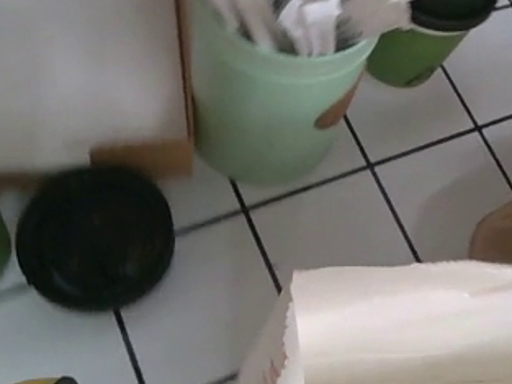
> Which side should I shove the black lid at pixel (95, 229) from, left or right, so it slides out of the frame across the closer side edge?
right
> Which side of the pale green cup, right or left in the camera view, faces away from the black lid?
right
